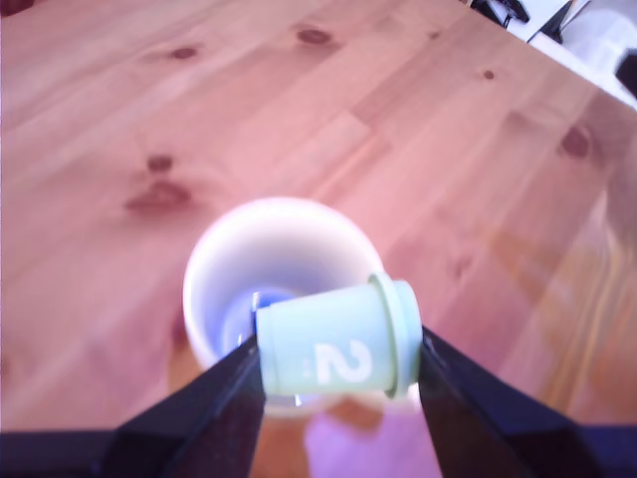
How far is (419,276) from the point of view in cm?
28.5

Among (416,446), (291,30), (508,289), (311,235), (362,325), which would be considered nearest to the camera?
(362,325)

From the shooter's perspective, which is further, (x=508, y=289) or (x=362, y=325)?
(x=508, y=289)

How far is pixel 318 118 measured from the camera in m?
0.336

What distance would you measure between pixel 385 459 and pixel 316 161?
0.192m

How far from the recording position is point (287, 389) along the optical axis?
0.115 m

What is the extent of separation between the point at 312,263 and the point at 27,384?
152 mm

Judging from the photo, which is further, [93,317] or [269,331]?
[93,317]

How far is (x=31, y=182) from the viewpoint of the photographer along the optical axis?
10.76 inches

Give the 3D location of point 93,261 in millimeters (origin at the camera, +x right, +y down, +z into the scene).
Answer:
(-129, 11, 256)

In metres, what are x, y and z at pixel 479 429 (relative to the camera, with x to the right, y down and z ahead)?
(0.028, 0.034, 0.081)

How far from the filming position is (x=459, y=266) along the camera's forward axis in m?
0.293

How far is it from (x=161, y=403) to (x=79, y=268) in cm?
19.6

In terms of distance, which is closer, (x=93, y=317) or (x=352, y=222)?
(x=93, y=317)

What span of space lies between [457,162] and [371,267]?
0.584 ft

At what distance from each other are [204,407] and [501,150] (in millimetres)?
327

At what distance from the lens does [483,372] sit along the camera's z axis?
98 mm

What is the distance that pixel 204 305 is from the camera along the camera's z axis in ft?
0.640

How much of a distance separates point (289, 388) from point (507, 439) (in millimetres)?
57

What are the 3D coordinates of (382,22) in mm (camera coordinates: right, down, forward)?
(54, -197, 403)

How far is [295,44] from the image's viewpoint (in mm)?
371

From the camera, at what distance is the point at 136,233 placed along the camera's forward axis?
268 mm

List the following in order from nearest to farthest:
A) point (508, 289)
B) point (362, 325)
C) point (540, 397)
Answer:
point (362, 325) → point (540, 397) → point (508, 289)
